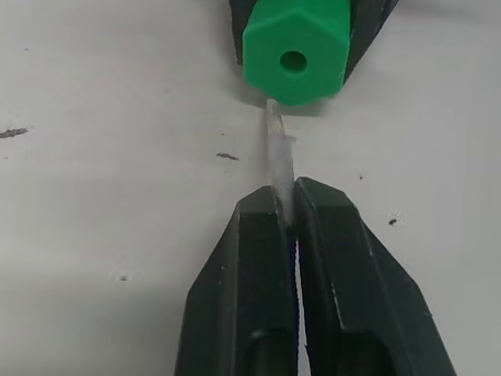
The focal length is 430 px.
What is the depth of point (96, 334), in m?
0.094
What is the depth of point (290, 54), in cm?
11.7
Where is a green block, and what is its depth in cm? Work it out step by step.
Position in the image: (298, 29)
Edge pixels: (243, 35), (349, 35)
Apparent size = 349 − 243 = 106 px
Actual size ≈ 2.7 cm
Distance from the camera = focal length × actual size ÷ apparent size = 430 × 2.7 ÷ 106 = 11.0 cm
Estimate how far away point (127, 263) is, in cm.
10.2
